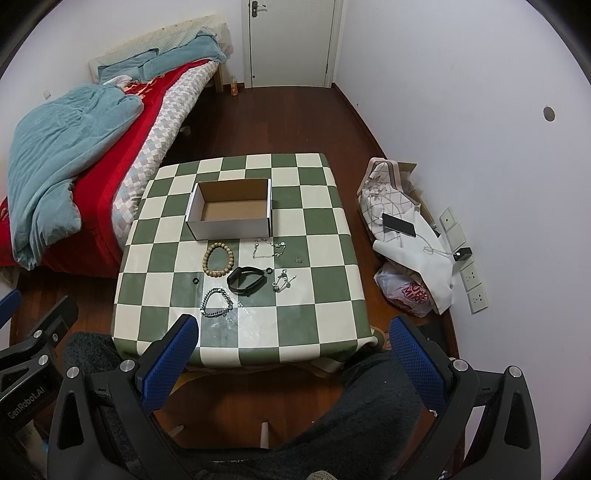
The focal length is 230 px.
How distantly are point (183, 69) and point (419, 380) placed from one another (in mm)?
1965

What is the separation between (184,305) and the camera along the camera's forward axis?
42.0 cm

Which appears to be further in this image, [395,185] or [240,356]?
[395,185]

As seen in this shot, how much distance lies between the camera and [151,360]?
66 mm

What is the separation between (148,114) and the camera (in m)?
0.751

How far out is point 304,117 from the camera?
1.614 m

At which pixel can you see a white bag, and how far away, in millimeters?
(413, 254), 733 millimeters

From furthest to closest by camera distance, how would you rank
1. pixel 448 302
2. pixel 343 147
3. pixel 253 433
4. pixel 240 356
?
pixel 343 147 > pixel 448 302 > pixel 253 433 > pixel 240 356

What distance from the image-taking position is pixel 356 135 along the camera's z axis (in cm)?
153.6

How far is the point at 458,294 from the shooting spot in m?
0.747

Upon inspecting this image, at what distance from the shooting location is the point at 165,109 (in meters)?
0.812

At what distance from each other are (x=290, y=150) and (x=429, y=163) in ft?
2.805

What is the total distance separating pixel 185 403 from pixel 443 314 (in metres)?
1.125

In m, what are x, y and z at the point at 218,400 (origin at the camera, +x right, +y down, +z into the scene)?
(-0.275, 0.544, 0.670)

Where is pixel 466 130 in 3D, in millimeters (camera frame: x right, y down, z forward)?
(665, -463, 595)

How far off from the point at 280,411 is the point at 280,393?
71 millimetres

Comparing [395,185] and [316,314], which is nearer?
[316,314]

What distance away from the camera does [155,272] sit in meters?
0.450
